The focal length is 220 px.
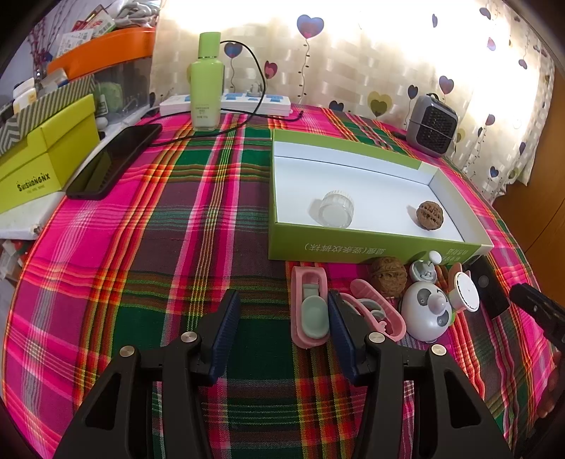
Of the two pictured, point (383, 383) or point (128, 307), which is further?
point (128, 307)

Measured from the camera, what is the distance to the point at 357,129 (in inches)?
15.03

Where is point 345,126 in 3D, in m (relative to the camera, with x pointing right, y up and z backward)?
(0.125, 0.223, -0.374)

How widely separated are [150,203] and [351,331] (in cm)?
18.6

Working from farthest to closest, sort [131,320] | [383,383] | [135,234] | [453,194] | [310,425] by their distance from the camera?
[453,194]
[135,234]
[131,320]
[310,425]
[383,383]

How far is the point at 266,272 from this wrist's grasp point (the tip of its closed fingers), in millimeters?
20

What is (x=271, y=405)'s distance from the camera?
89mm

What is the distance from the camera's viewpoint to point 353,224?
183 millimetres

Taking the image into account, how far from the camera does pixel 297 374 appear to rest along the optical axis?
102 millimetres

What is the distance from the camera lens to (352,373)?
0.066 metres

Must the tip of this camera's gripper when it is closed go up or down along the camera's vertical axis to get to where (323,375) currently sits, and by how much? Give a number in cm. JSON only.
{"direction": "down", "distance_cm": 4.1}

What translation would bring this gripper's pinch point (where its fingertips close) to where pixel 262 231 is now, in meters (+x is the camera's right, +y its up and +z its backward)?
(-0.014, 0.041, -0.033)

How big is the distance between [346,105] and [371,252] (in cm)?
49.5

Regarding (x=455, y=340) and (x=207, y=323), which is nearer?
(x=207, y=323)

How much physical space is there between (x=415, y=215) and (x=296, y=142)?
0.515 ft

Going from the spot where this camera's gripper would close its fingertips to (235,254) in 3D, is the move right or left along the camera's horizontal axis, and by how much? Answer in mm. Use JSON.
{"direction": "left", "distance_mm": 32}

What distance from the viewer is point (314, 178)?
22.0 cm

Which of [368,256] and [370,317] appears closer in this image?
[370,317]

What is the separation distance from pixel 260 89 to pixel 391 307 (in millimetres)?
525

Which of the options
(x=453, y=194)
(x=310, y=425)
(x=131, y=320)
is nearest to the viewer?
(x=310, y=425)

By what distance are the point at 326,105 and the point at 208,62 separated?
0.345 m

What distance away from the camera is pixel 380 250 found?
142 millimetres

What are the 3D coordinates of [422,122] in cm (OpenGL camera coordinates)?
(29.5, 24.6, -33.6)

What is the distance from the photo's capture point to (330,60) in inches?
14.88

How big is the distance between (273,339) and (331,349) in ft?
0.113

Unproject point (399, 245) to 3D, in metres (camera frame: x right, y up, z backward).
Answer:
(0.082, -0.004, -0.137)

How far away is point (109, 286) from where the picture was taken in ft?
0.371
